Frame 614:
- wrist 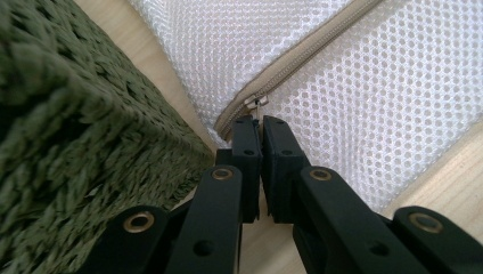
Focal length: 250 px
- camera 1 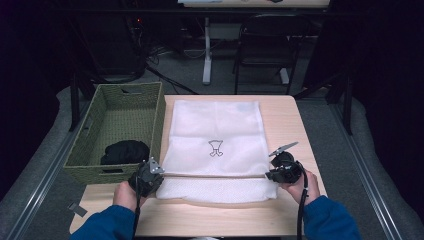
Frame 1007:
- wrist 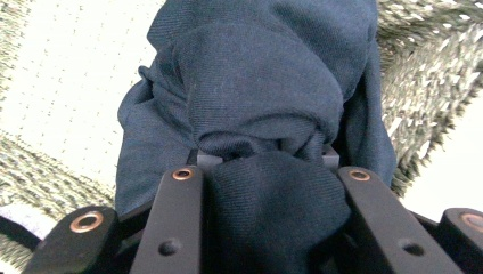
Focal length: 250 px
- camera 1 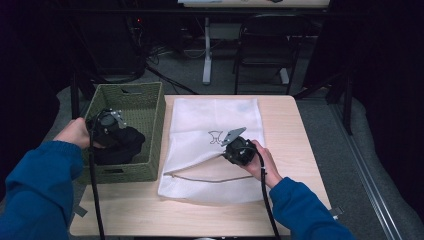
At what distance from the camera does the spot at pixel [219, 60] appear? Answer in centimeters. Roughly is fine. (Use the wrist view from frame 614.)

13 cm

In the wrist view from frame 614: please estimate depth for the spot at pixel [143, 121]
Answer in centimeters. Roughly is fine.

6 cm

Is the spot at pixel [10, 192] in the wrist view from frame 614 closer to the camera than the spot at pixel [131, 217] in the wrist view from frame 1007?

yes

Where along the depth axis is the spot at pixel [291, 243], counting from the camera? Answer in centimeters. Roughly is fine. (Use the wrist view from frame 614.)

13 cm

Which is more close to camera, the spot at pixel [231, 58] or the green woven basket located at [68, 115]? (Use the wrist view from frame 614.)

the green woven basket located at [68, 115]

